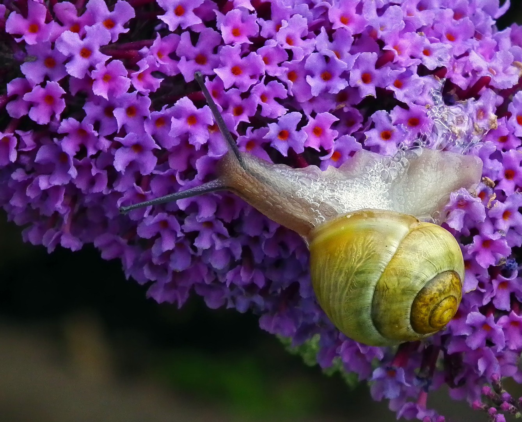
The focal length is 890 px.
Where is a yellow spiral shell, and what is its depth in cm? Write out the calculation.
Pixel: (386, 276)
Edges: (310, 255), (461, 297)
Size in pixels = √((461 − 310)² + (297 − 255)²) = 157 px
Real size ≈ 2.0 cm
Distance from the camera = focal length × real size ÷ size in pixels = 890 × 2.0 ÷ 157 = 11.3 cm
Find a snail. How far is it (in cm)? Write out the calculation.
Pixel: (363, 231)
Edges: (196, 77), (459, 286)
Size in pixels = √((459 − 196)² + (286 − 77)²) = 336 px
Real size ≈ 4.4 cm
Distance from the camera = focal length × real size ÷ size in pixels = 890 × 4.4 ÷ 336 = 11.7 cm
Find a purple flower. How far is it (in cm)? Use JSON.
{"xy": [83, 49], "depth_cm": 11.3}
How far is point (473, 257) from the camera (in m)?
0.12
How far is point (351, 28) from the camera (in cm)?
11.9
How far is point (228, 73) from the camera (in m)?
0.11
